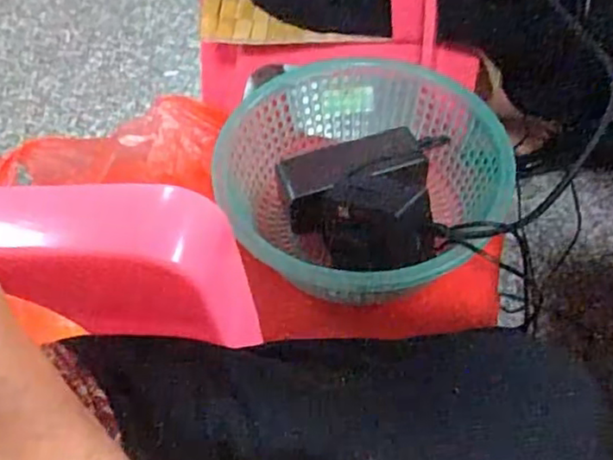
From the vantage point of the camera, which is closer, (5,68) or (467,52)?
(467,52)

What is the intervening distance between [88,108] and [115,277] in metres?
0.896

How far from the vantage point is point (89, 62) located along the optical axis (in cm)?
122.6

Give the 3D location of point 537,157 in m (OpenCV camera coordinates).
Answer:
(0.342, -0.107, 0.971)

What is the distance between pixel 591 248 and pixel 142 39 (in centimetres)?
88.3

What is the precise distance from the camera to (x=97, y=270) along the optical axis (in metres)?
0.324

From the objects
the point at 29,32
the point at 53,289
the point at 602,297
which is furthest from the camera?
the point at 29,32

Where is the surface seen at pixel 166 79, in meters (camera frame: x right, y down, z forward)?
(-0.254, -0.271, 1.184)

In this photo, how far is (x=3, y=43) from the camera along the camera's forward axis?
128.3 centimetres

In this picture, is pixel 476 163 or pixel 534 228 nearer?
pixel 476 163

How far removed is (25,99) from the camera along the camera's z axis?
1178 millimetres

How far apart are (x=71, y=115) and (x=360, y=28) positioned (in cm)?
64.1

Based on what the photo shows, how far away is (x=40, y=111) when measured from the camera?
1149mm

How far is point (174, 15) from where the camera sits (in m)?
1.298

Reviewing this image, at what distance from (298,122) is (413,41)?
0.505 feet

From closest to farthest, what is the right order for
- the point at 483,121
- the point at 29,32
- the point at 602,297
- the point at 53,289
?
the point at 53,289 < the point at 483,121 < the point at 602,297 < the point at 29,32

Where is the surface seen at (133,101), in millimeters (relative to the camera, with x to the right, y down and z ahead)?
(-304, -225, 1151)

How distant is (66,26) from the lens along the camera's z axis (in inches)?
51.49

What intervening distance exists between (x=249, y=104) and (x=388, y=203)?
161 mm

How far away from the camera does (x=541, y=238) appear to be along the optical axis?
0.924 m

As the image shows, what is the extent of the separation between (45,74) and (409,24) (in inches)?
32.22

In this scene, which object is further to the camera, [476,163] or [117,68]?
[117,68]

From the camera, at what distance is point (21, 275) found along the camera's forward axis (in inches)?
13.37
